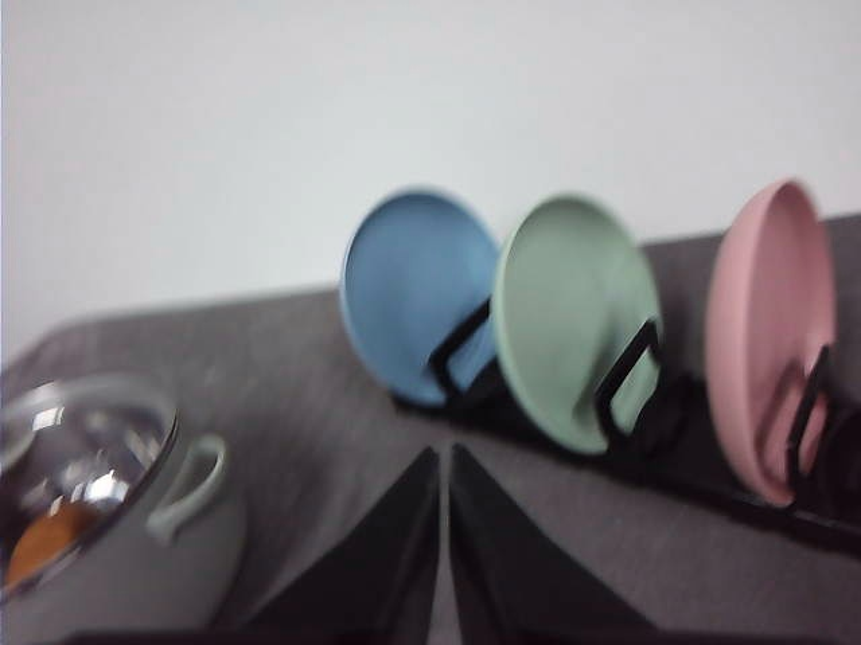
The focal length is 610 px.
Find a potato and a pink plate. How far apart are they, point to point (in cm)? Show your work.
Potato: at (47, 539), depth ≈ 41.2 cm
Pink plate: at (767, 337), depth ≈ 41.7 cm
Offset in the image plane ≈ 50.7 cm
Depth offset = 41.7 - 41.2 = 0.5 cm
Distance = √(offset in the image plane² + depth offset²) = √(50.7² + 0.5²) = 50.7 cm
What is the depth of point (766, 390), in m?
0.417
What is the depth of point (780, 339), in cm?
43.5
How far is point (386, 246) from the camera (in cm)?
54.4
